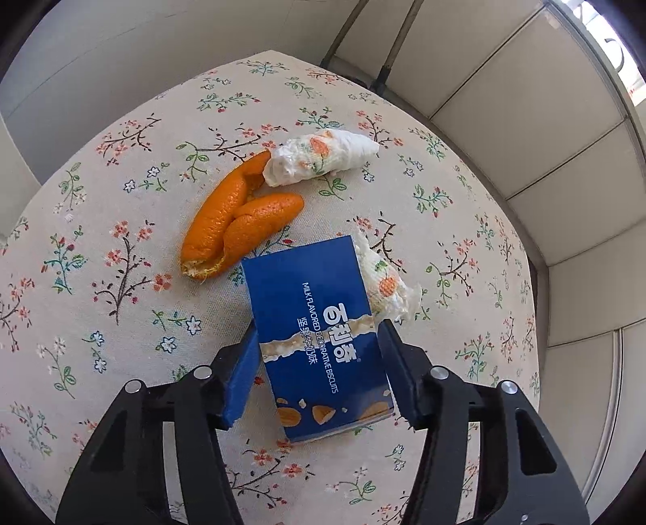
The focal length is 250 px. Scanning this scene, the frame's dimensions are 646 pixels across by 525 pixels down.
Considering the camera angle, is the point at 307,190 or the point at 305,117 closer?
the point at 307,190

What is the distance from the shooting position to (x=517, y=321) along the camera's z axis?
8.88 inches

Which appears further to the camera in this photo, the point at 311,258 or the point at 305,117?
the point at 305,117

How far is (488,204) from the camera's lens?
0.808 ft

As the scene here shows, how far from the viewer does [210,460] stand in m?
0.041

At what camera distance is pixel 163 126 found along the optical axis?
5.51 inches

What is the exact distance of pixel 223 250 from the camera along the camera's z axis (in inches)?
4.71

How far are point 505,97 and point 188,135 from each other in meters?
0.790

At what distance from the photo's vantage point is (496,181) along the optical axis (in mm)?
678

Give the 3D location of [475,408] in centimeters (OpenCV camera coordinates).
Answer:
(5.1, 4.8, 6.1)

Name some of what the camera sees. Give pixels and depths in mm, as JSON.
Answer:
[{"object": "orange peel", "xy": [238, 230], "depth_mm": 117}, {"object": "blue biscuit box", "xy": [319, 339], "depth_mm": 108}]

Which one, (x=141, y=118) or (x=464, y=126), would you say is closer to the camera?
(x=141, y=118)

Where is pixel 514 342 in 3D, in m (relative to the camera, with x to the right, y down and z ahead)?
(0.219, 0.090, 0.213)

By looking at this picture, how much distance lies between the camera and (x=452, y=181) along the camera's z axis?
221mm

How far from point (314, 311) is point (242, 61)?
27.2 cm

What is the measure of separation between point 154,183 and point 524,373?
0.416 metres

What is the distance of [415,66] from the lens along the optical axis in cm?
53.1

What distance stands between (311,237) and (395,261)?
2.39 inches
